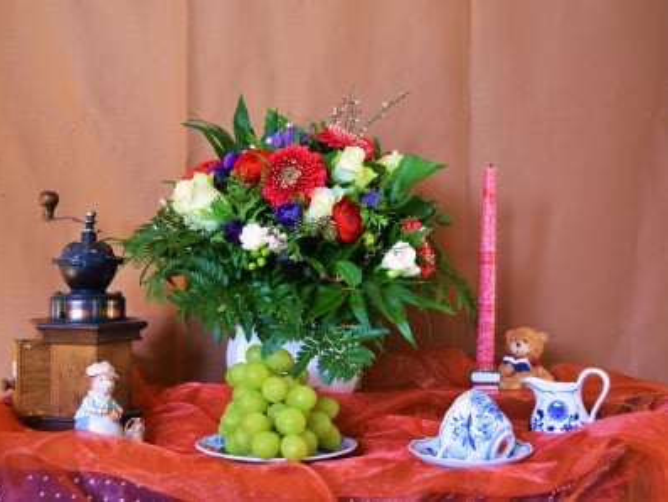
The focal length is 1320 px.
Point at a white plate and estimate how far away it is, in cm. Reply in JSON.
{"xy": [219, 450], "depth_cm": 137.2}
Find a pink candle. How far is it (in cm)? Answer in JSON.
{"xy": [487, 273], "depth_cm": 162.1}
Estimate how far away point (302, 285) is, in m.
1.511
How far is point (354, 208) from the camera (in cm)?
148.6
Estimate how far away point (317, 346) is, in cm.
145.1
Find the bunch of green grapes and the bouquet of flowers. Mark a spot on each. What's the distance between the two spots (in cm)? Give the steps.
Bunch of green grapes: at (276, 410), depth ≈ 136.0 cm
Bouquet of flowers: at (300, 240), depth ≈ 149.2 cm
Gap across the image ≈ 17.8 cm
Depth gap = 149.2 − 136.0 = 13.2 cm
Distance = √(gap across the image² + depth gap²) = √(17.8² + 13.2²) = 22.2 cm
